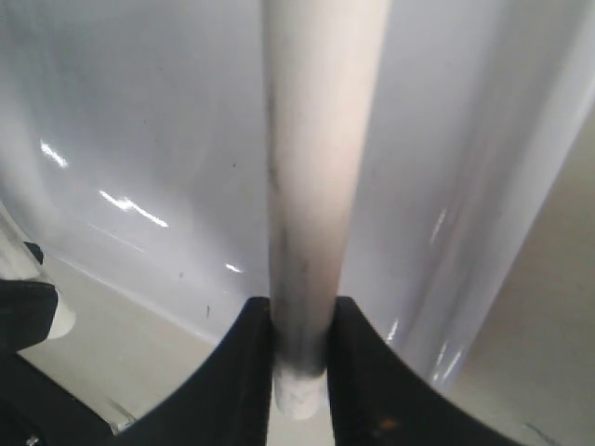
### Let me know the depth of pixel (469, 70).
0.095 m.

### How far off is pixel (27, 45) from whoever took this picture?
0.161 m.

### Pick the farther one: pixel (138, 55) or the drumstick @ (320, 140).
Pixel (138, 55).

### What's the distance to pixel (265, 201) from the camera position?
0.143 m.

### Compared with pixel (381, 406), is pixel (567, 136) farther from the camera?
Yep.

